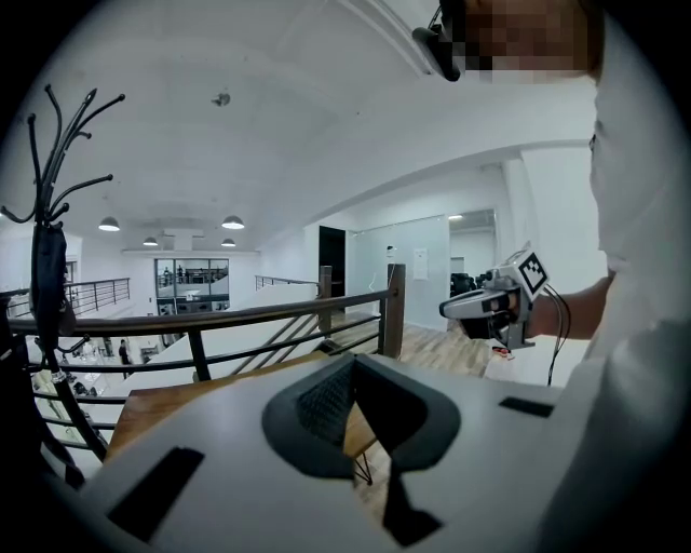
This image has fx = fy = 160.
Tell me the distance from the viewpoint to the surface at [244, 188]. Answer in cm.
363.6 centimeters
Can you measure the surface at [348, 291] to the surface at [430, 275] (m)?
2.236 meters
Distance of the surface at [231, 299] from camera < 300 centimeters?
no
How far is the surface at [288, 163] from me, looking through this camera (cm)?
306.2 centimeters
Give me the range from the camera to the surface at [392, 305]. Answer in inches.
64.0 inches
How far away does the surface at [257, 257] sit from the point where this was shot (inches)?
266.3 inches
